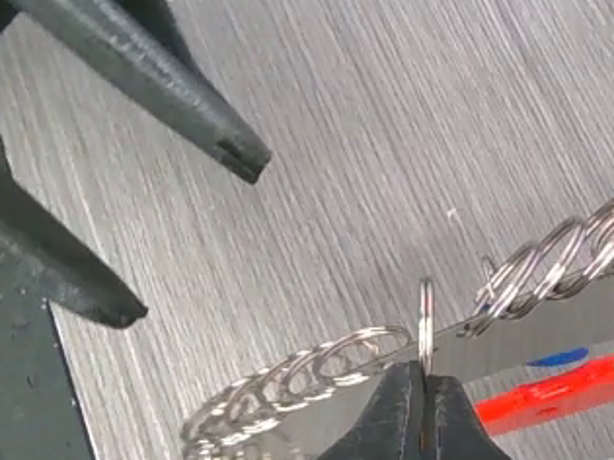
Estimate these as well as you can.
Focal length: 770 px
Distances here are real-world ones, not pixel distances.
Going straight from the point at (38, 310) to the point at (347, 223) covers 14.1cm.
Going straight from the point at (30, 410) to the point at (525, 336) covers 24.1cm.
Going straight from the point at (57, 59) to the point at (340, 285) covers 17.7cm.
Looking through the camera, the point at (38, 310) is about 34.8cm away.
